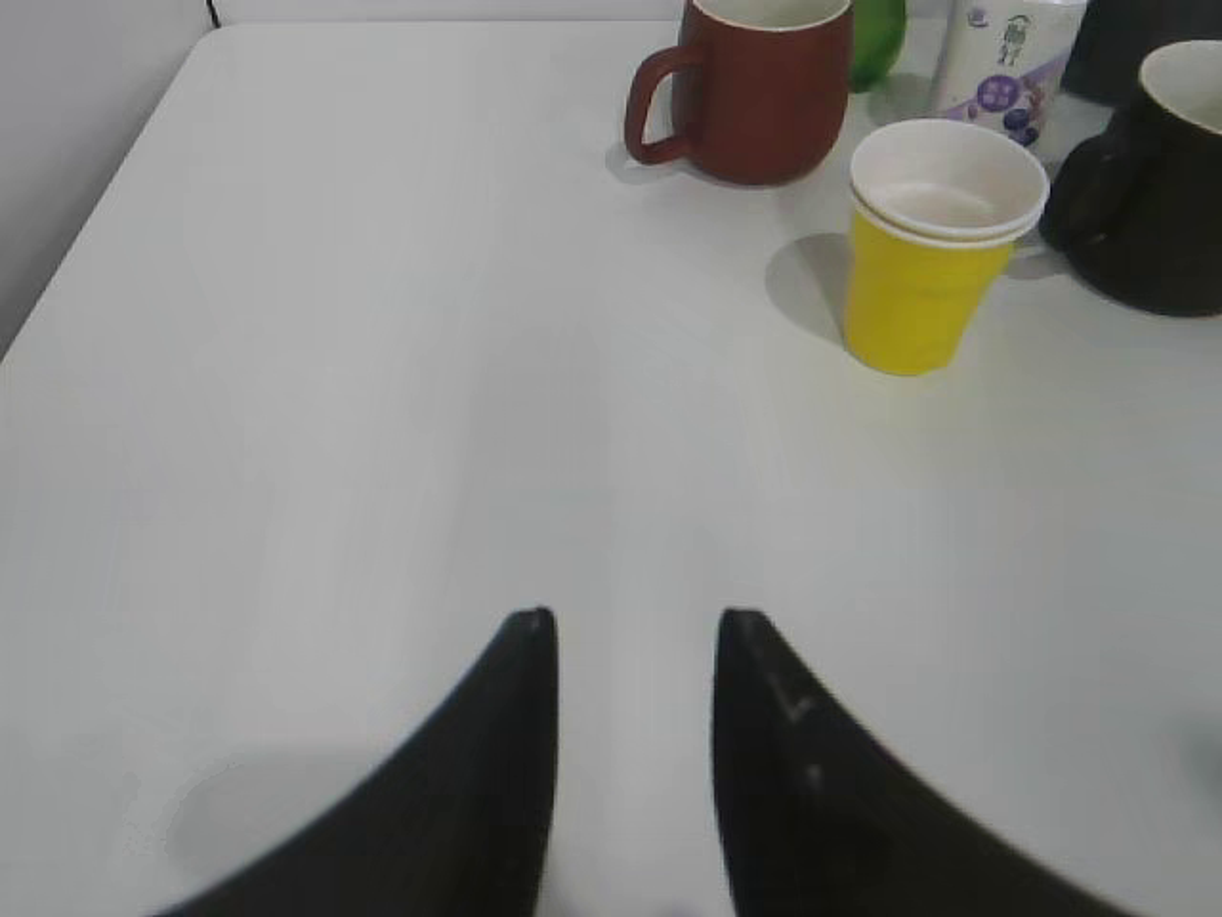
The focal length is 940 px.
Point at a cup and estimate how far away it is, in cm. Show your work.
Pixel: (757, 65)
Opposite edges: (631, 92), (846, 92)
Apparent size = 846 - 631 = 215 px
True size ≈ 10.8 cm
Depth = focal length * true size / apparent size = 940 * 10.8 / 215 = 47.2 cm
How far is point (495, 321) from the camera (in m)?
0.417
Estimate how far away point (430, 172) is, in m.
0.494
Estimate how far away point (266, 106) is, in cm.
53.9
